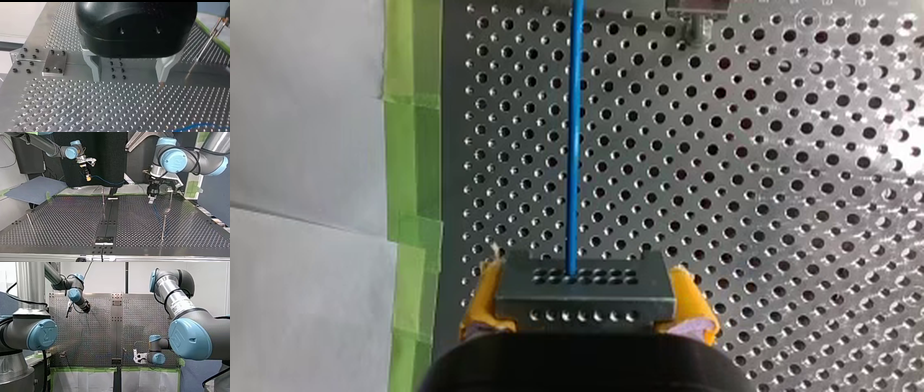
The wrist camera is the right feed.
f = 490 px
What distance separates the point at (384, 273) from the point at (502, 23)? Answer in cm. 24.0
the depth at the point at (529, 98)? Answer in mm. 380
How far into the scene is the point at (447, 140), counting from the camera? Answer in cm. 40.3
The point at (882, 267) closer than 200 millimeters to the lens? Nope
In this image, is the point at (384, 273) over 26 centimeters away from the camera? Yep
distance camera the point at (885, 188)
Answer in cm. 33.9
